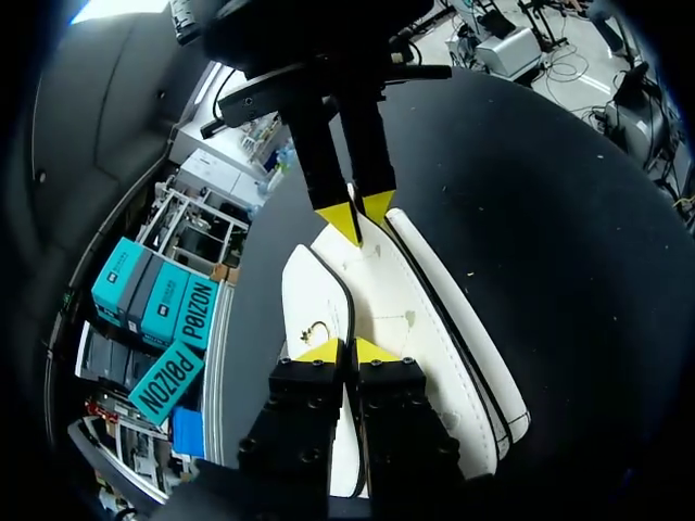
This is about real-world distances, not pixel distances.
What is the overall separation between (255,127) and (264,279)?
535.4 cm

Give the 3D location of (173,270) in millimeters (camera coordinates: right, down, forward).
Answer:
(-813, 60, 850)

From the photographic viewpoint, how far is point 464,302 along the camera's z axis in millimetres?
121

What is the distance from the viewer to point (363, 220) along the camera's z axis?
5.98 inches

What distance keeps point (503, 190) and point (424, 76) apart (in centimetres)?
9.0

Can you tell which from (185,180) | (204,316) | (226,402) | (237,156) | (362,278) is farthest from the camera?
(237,156)

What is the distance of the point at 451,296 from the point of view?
0.127 meters

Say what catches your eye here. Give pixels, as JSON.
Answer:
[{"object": "bag", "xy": [413, 315]}]

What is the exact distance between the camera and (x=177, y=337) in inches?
27.58

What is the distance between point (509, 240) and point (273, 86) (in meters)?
0.154

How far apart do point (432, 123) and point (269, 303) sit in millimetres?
340

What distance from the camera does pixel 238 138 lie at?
4461mm

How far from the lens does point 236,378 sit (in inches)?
14.03

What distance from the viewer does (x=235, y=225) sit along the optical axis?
365.6cm

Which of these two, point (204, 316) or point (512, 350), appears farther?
point (204, 316)

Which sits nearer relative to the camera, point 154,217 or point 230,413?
point 230,413

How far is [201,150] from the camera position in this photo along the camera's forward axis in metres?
3.936

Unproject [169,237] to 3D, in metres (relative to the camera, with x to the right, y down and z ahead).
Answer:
(-2.576, -0.304, 2.609)
